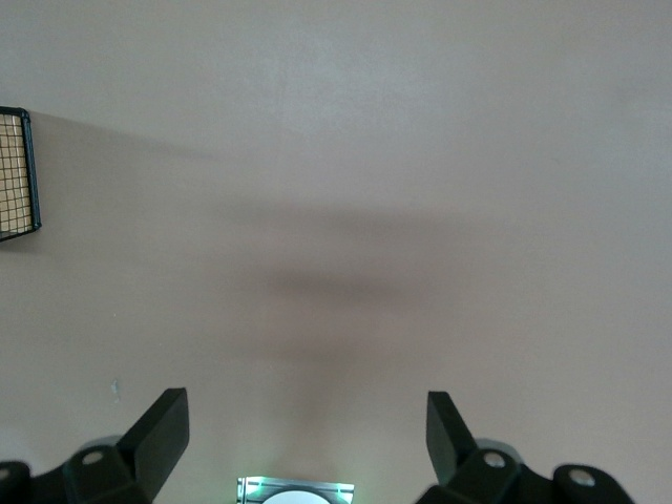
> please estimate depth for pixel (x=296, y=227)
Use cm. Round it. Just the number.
56
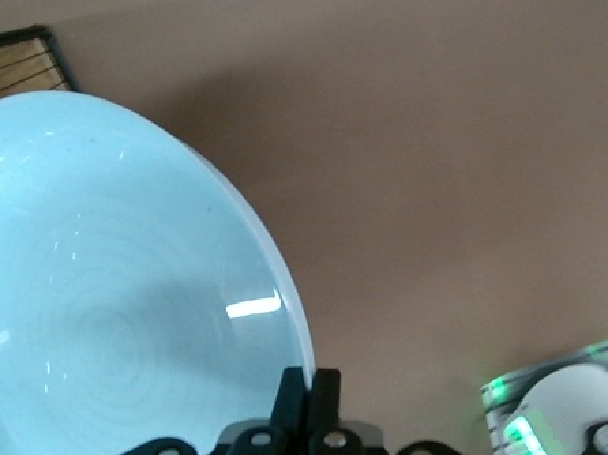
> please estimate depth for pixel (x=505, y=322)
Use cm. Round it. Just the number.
63
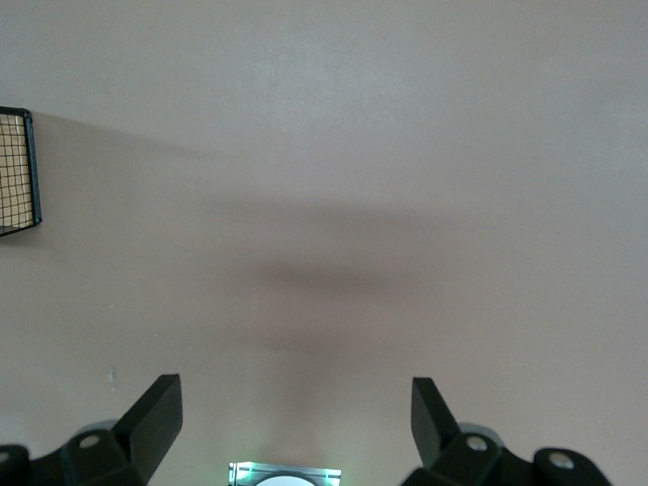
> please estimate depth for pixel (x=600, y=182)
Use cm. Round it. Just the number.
55
